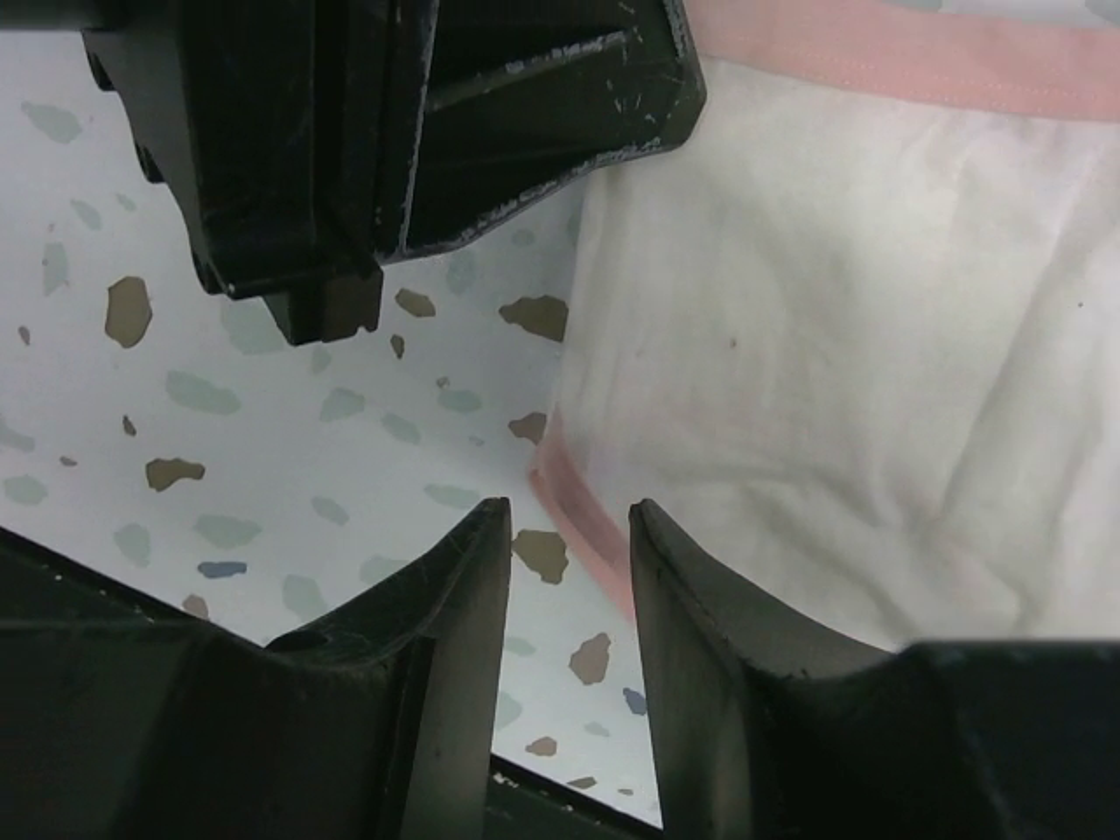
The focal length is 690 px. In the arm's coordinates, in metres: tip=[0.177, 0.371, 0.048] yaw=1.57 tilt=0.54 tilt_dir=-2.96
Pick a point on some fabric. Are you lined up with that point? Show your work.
Fabric: at (842, 349)
Where the gripper would land: (583, 450)
Gap right in the image ≈ 0.063 m
Gap up in the image ≈ 0.029 m
Image right, in the arm's axes = (cos(yaw), sin(yaw)) = (cos(1.57), sin(1.57)) = (0.001, 1.000)
Image up, in the arm's axes = (-sin(yaw), cos(yaw)) = (-1.000, 0.001)
Move = gap right · image right + gap up · image up = 0.063 · (0.001, 1.000) + 0.029 · (-1.000, 0.001) = (-0.029, 0.063) m
Goal = tip + move = (0.177, 0.371) + (-0.029, 0.063) = (0.148, 0.434) m
Distance to move = √((-0.029)² + 0.063²) = 0.069 m
Lined up (within 0.02 m)? 0.069 ≥ 0.02, so no
